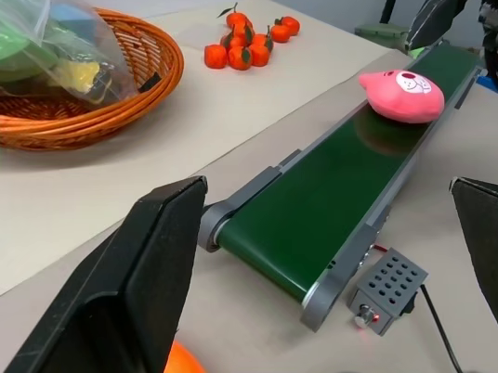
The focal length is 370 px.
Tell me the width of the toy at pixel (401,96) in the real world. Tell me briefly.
A gripper closing on the toy at pixel (401,96) needs an opening of about 5.6 cm.
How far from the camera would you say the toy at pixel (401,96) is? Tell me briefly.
The range from the camera to the toy at pixel (401,96) is 38.7 cm.
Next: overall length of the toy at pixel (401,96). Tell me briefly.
Lengthwise, the toy at pixel (401,96) comes in at around 8.1 cm.
